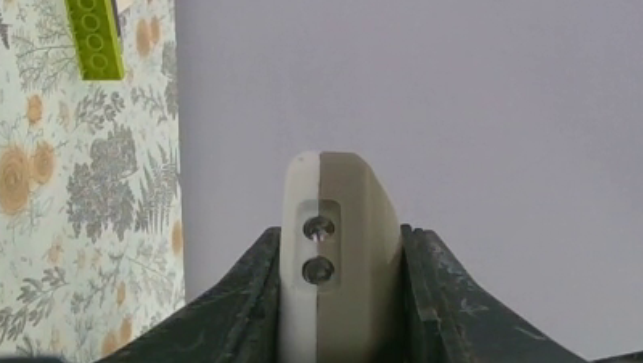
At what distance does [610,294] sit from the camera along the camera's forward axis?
2.706ft

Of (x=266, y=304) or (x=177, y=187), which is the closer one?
(x=266, y=304)

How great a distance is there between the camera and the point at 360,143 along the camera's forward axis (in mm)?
833

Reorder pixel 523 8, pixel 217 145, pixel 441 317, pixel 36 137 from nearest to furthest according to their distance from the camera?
pixel 441 317, pixel 36 137, pixel 523 8, pixel 217 145

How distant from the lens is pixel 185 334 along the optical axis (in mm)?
89

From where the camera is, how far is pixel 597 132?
2.626 ft

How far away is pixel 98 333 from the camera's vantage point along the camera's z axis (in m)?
0.59

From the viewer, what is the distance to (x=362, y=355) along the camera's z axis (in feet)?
0.36

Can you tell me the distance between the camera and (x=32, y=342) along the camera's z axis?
485 mm

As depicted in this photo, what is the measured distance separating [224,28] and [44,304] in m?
0.43

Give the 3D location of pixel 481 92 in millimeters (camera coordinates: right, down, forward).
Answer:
(191, -107, 810)

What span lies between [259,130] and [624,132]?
17.17 inches

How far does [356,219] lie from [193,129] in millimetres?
750

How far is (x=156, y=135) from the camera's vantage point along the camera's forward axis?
2.433ft

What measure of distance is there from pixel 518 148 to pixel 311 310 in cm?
74.4

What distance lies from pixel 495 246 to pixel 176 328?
779 mm

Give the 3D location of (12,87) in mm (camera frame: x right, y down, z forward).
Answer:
(-199, -61, 456)

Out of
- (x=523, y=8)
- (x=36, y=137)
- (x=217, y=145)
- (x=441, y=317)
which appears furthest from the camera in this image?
(x=217, y=145)

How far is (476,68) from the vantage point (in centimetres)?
80.7

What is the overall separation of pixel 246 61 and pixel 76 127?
0.32 meters

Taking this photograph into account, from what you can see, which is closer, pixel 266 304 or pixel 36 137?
pixel 266 304

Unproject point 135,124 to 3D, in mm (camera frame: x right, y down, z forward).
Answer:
(-179, -56, 683)
